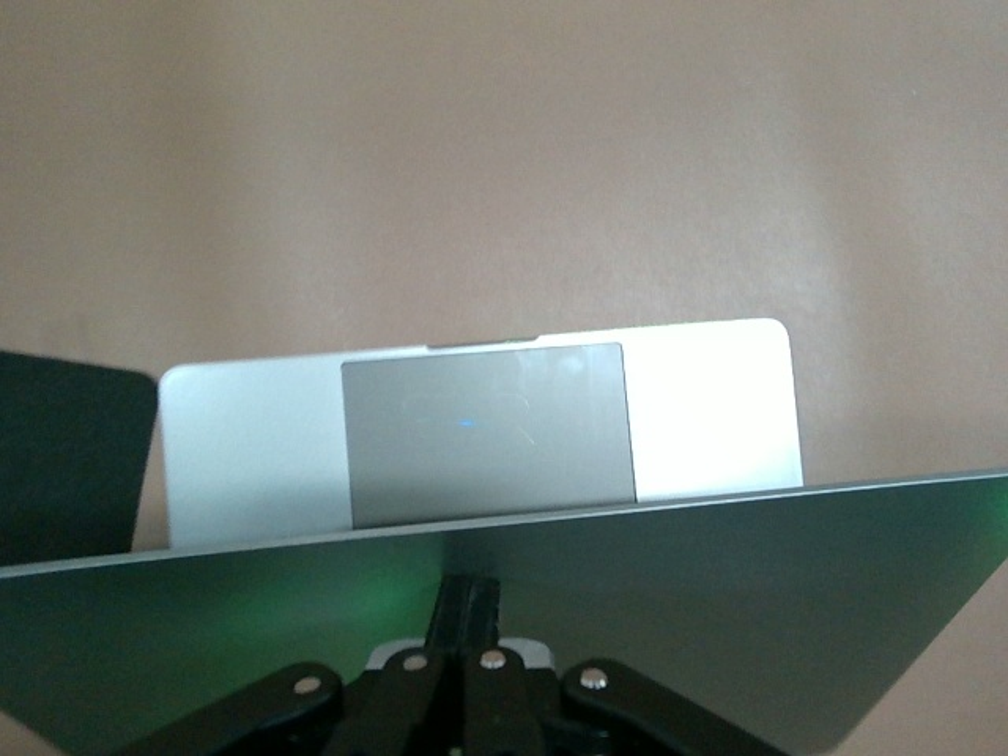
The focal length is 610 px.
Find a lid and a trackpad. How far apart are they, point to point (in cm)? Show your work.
Lid: pixel (755, 599), depth ≈ 18.5 cm
Trackpad: pixel (487, 433), depth ≈ 29.2 cm
Gap in the image plane ≈ 9.5 cm
Depth gap = 29.2 − 18.5 = 10.7 cm
Distance = √(gap in the image plane² + depth gap²) = √(9.5² + 10.7²) = 14.3 cm
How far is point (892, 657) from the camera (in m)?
0.212
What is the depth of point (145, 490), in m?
0.285
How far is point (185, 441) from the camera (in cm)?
28.3
